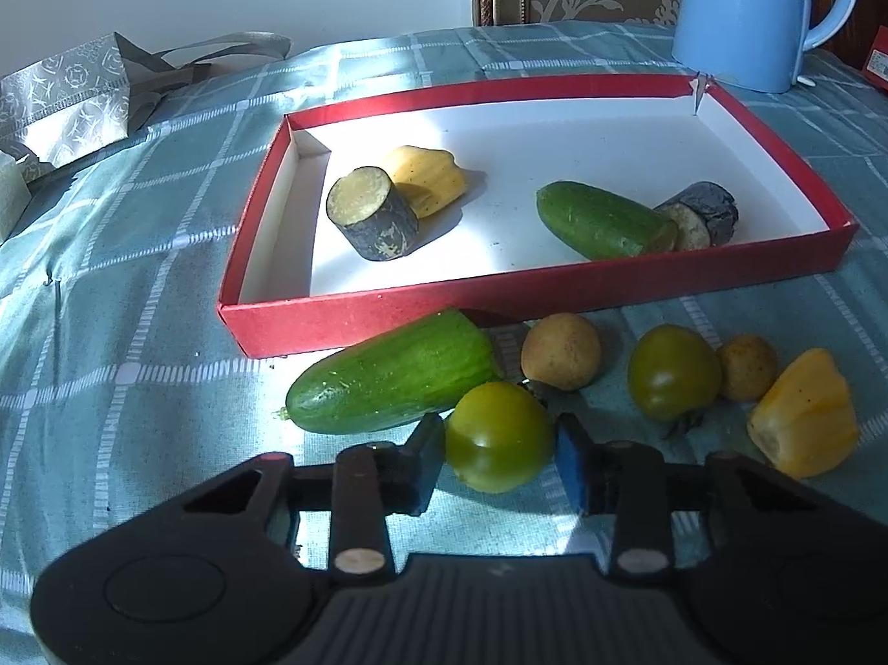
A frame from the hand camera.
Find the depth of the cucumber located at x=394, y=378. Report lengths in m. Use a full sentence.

From the viewpoint of this photo, the cucumber located at x=394, y=378 is 0.155 m away.

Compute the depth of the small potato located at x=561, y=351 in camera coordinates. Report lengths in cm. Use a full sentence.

The small potato located at x=561, y=351 has a depth from the camera of 16.9 cm.

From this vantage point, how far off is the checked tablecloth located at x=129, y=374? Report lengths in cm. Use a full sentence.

The range from the camera to the checked tablecloth located at x=129, y=374 is 17.5 cm.

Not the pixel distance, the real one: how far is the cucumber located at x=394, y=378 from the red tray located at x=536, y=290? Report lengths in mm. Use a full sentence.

distance from the cucumber located at x=394, y=378 to the red tray located at x=536, y=290 is roughly 67 mm

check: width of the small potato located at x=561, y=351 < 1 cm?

no

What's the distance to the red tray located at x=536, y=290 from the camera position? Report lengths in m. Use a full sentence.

Seen from the camera, the red tray located at x=536, y=290 lies at a depth of 0.190 m.

